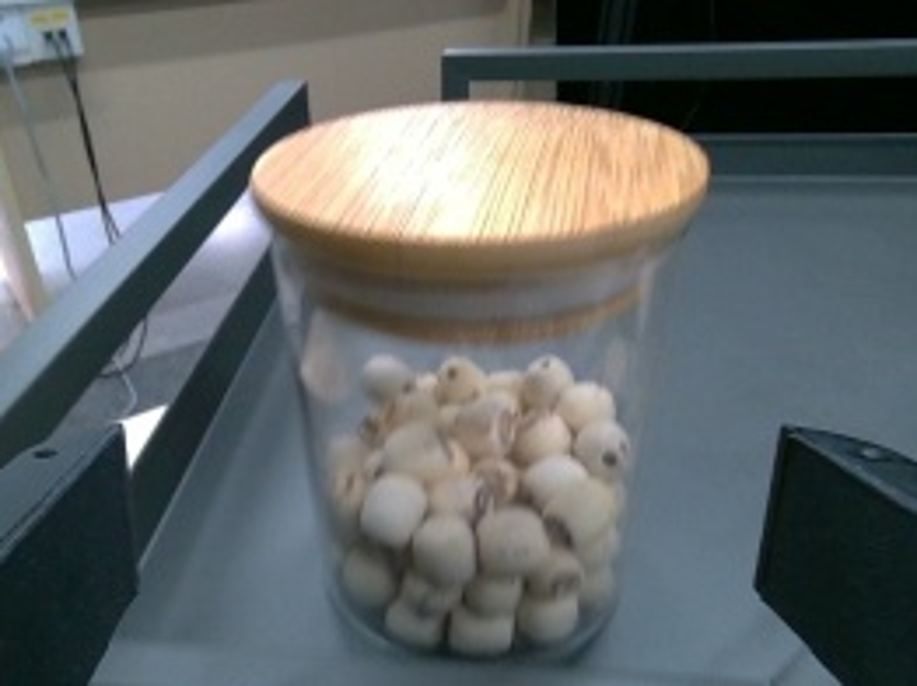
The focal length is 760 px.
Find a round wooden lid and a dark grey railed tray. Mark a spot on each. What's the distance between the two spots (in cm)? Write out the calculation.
Round wooden lid: at (453, 190), depth: about 9.9 cm
Dark grey railed tray: at (890, 299), depth: about 23.5 cm
Offset in the image plane: about 15.1 cm
Depth offset = 23.5 - 9.9 = 13.6 cm
Total distance = sqrt(offset in the image plane^2 + depth offset^2) = sqrt(15.1^2 + 13.6^2) = 20.3 cm
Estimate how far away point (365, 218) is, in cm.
9.3
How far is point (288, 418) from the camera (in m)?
0.199
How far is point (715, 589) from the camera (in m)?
0.147
